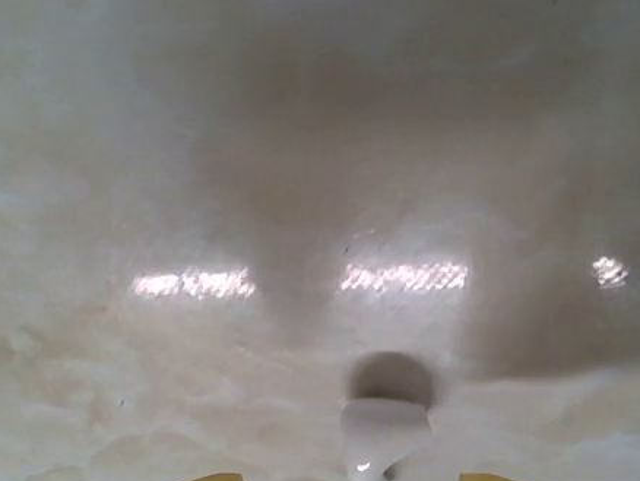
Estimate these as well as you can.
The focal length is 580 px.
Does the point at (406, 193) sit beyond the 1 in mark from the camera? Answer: Yes.
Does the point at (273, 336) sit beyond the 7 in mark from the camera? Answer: No.
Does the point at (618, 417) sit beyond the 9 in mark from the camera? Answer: No.
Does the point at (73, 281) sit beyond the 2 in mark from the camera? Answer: Yes.
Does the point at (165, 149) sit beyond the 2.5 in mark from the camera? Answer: Yes.
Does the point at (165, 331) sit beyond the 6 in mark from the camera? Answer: No.
